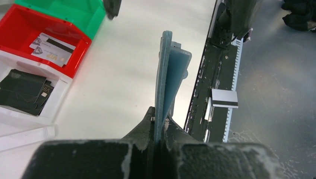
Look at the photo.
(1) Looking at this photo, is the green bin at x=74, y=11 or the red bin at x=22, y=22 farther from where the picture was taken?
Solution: green bin
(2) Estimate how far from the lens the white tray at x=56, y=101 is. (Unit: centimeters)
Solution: 37.4
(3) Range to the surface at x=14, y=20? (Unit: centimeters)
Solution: 38.7
